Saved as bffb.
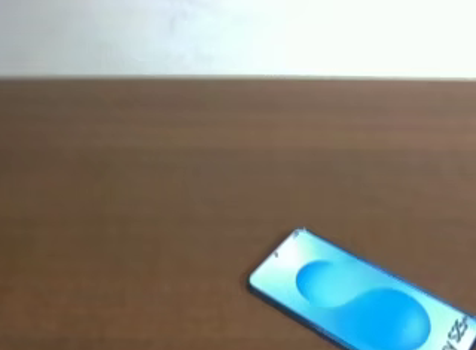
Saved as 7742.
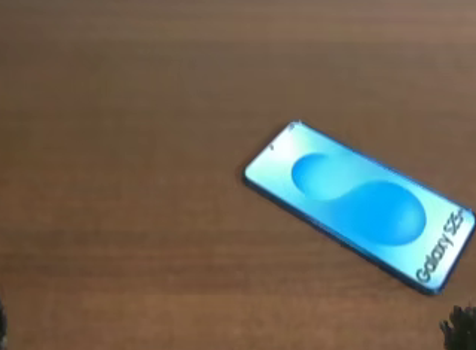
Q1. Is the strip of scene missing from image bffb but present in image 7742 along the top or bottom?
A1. Bottom

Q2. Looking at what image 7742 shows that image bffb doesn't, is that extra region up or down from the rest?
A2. Down

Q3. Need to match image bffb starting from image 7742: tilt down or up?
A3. Up

